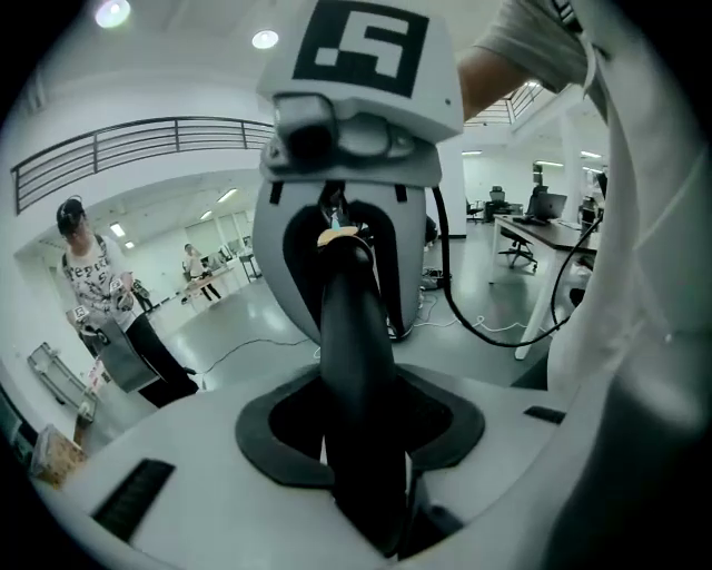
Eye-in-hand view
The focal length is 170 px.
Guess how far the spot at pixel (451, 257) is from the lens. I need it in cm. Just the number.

250

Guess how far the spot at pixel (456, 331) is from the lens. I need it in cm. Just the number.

117

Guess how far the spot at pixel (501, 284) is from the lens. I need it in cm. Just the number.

157

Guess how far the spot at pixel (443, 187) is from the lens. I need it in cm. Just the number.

317

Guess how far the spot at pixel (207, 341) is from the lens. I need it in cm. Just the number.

157

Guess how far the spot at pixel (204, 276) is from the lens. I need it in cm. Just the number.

269

